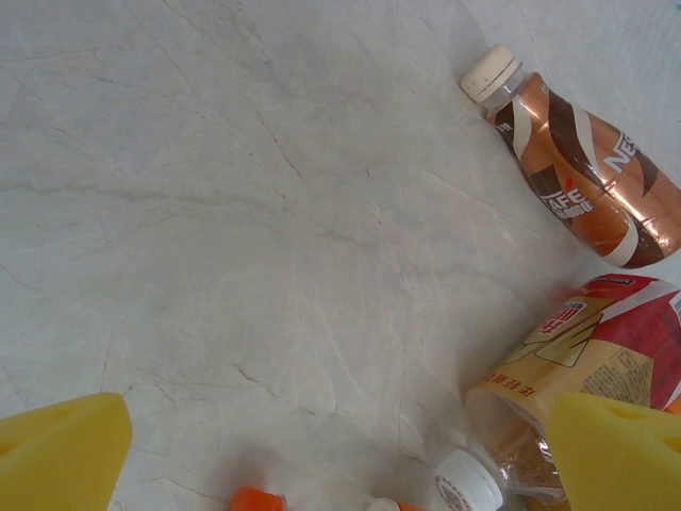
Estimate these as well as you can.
If the brown coffee bottle at x=580, y=176 were nudged away from the picture's centre line, which way would it travel, left or right?
right
To hide the brown coffee bottle at x=580, y=176, which half of the photo should you cover, the right or left?
right
